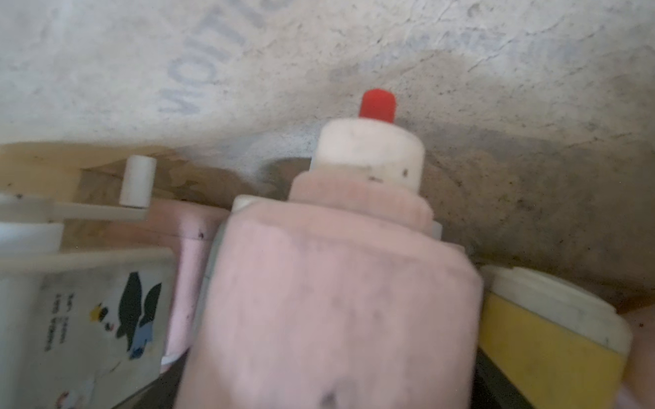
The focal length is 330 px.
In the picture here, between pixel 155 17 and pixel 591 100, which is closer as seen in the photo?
pixel 155 17

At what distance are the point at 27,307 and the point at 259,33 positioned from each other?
86 millimetres

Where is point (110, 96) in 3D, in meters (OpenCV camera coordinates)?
(-0.068, -0.032, 0.100)

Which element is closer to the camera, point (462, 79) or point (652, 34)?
point (652, 34)

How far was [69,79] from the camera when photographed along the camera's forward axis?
9.3 cm

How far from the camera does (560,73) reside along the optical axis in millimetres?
94

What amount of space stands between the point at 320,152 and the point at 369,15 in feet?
0.122

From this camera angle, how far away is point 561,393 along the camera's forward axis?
0.118m

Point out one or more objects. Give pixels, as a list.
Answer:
- pink bottle (330, 318)

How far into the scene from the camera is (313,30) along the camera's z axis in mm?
87

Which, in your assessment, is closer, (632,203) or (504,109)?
(504,109)

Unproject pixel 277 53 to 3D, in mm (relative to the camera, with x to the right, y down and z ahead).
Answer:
(-14, -41, 93)

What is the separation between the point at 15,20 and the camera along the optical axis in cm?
7.6

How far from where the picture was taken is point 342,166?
0.249ft

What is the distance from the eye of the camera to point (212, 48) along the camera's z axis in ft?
0.290

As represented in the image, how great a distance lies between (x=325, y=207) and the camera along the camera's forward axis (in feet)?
0.227

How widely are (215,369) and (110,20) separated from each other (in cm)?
7.9

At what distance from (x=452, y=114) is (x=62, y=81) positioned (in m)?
0.125
